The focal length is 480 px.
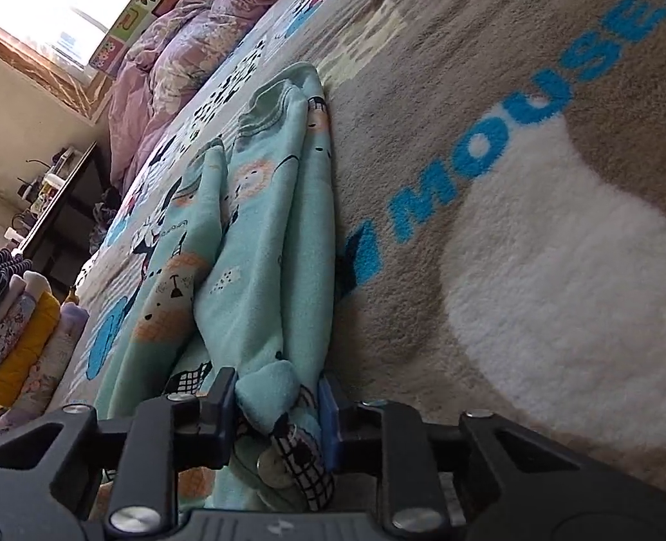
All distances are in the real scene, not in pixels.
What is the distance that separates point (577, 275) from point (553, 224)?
2.2 centimetres

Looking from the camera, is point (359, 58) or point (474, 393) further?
point (359, 58)

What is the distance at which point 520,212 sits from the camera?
15.0 cm

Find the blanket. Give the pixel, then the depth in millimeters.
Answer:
(572, 154), 142 millimeters

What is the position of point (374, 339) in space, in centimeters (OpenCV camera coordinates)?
(1.5, 2.5, 17.2)

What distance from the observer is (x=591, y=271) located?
11.8 cm

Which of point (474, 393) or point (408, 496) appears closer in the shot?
point (408, 496)

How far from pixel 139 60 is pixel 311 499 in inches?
69.84

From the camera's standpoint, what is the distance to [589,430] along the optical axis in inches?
3.83

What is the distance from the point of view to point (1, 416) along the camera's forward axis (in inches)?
21.18

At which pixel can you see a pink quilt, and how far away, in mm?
(206, 26), 1343 mm

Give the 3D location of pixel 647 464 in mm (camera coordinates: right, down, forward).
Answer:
(69, 41, 81)

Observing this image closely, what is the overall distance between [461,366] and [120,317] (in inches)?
16.55

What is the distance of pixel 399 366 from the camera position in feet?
0.511

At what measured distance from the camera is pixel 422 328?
15.8cm

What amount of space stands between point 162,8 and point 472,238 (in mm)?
1821

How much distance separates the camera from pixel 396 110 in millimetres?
258

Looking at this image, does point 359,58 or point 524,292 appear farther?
point 359,58

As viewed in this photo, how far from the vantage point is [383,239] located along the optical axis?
0.201m
